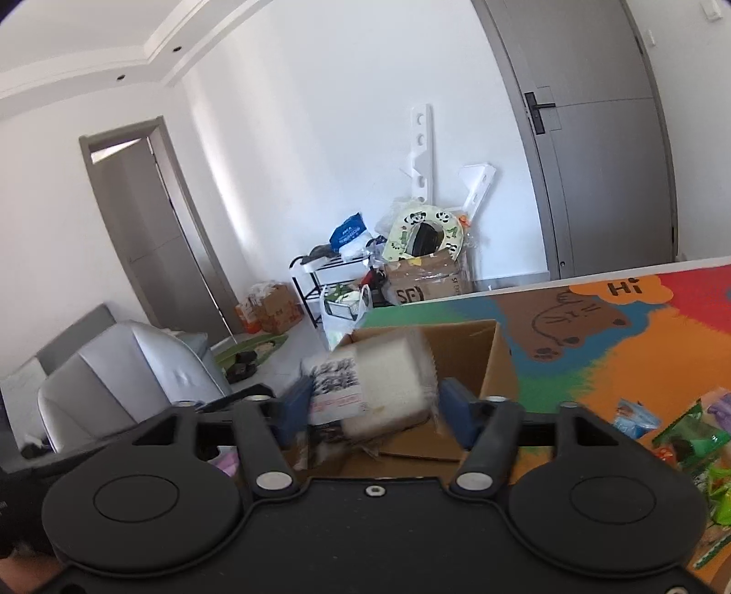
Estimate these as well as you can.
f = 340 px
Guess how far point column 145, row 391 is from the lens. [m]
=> Looks like 0.680 m.
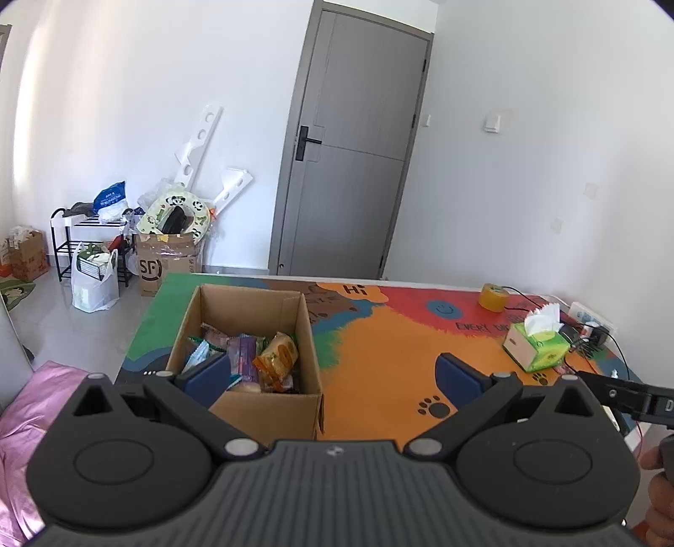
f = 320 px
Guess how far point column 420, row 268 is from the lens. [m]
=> Looks like 1.865 m.
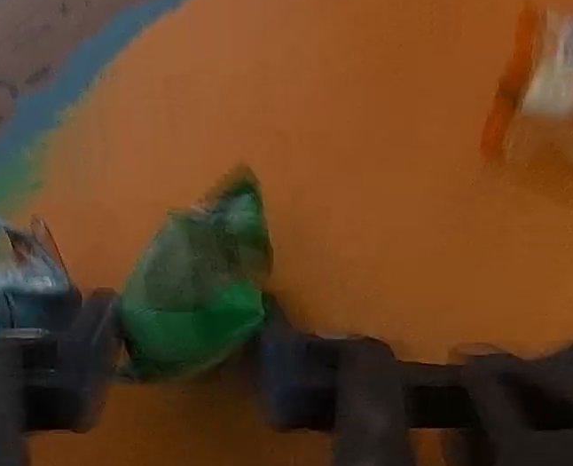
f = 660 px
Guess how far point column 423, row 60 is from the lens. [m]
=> Looks like 0.203 m.
